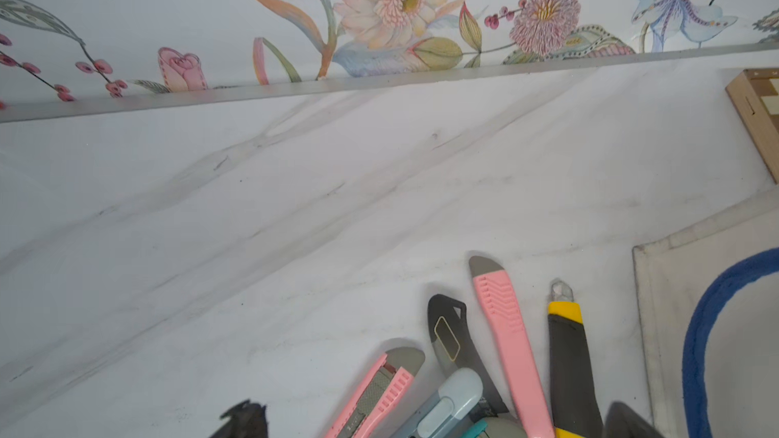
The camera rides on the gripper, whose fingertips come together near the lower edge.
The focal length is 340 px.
measured fingertip distance to the pink art knife at (491, 281) = 23.3 centimeters
depth at the black-and-yellow art knife at (576, 414) = 28.3 centimeters
lateral correction for the black-and-yellow art knife at (576, 414) = Right
